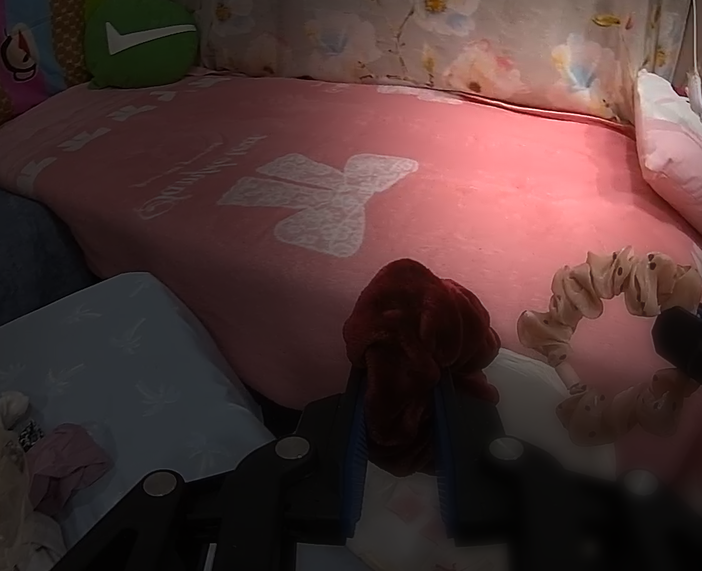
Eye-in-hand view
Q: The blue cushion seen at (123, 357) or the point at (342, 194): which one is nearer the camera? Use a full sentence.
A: When the blue cushion seen at (123, 357) and the point at (342, 194) are compared by distance to the camera, the closer is the blue cushion seen at (123, 357).
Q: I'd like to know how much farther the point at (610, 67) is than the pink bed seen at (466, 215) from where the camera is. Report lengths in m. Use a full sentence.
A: Behind the pink bed seen at (466, 215), at a greater camera distance, sits the point at (610, 67), by 0.174 m.
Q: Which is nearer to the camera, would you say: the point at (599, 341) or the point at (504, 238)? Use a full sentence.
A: Between the point at (599, 341) and the point at (504, 238), the one closer to the camera is the point at (599, 341).
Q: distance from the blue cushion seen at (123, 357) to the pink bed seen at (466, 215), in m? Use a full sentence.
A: As the crow flies, the blue cushion seen at (123, 357) to the pink bed seen at (466, 215) is 0.448 m.
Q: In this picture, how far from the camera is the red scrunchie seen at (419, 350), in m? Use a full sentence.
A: The red scrunchie seen at (419, 350) lies at roughly 0.115 m from the camera.
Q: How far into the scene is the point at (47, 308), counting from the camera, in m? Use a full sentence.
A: The depth of the point at (47, 308) is 0.460 m.
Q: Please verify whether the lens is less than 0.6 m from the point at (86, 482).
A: Yes
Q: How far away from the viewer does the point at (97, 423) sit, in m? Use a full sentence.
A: From the viewpoint of this photo, the point at (97, 423) is 0.352 m away.
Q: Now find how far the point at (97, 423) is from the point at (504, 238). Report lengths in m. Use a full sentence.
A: From the point at (504, 238) to the point at (97, 423) it is 0.499 m.
